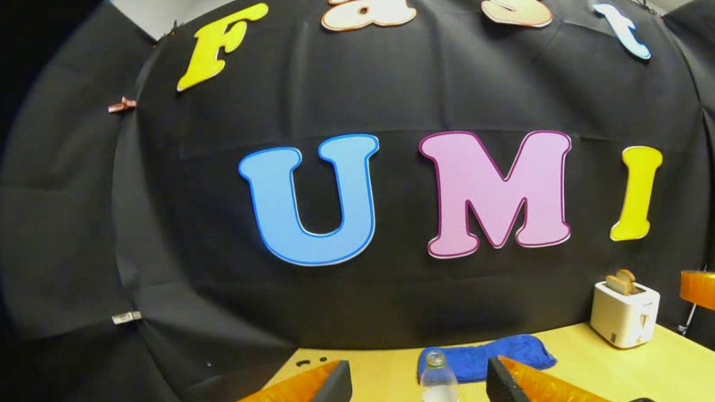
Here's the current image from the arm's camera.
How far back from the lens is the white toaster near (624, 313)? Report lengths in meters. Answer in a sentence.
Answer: The estimated depth of the white toaster near (624, 313) from the camera is 0.385 meters.
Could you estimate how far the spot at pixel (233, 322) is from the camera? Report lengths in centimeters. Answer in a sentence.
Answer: From where the picture was taken, the spot at pixel (233, 322) is about 66.2 centimeters away.
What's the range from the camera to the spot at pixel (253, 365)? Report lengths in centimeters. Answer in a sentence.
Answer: The spot at pixel (253, 365) has a depth from the camera of 64.4 centimeters.
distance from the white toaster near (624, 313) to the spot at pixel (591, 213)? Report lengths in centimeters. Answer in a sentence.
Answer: The distance separating the white toaster near (624, 313) and the spot at pixel (591, 213) is roughly 29.8 centimeters.
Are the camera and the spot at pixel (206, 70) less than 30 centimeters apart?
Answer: no
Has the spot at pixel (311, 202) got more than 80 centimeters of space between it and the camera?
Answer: no
